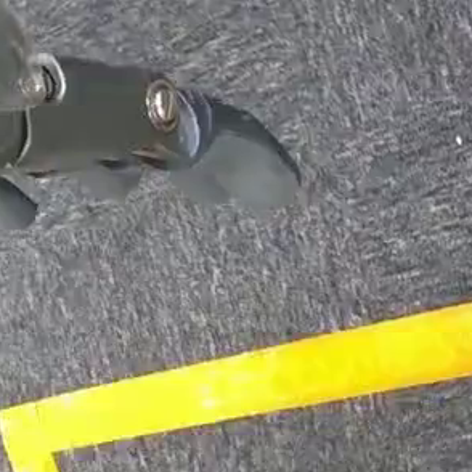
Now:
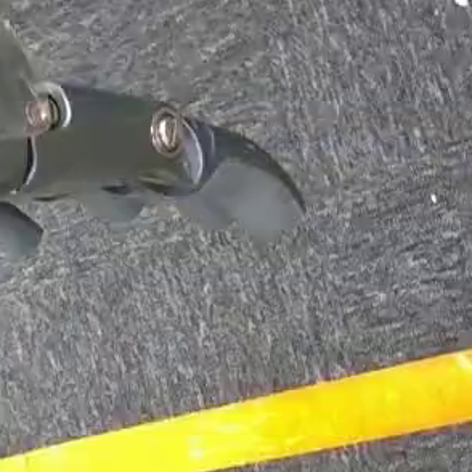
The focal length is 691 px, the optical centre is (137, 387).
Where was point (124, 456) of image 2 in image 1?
[134, 405]
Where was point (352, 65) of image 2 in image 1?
out of view
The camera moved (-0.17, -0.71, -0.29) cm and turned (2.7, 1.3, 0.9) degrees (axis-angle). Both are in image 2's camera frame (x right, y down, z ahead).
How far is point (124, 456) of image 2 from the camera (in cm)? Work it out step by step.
In image 1: (134, 405)
Lens distortion: small
Without the rotation = (134, 405) rotated by (-2.7, -1.3, -0.9) degrees = (119, 438)
Parallax in y = 438 - 456 = -18 px
Pixels from centre = 438 - 387 = 51 px
Depth = (focal length * move down - pixels from centre * move ahead) / parallax = (691 * (-0.71) - 51 * (-0.29)) / (-18) = (-490.61 - (-14.79)) / (-18) = -475.82 / (-18) = 26.4 cm
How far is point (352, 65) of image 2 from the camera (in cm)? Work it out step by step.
In image 1: out of view, so can't triangulate
Estimated depth ≈ 22.7 cm
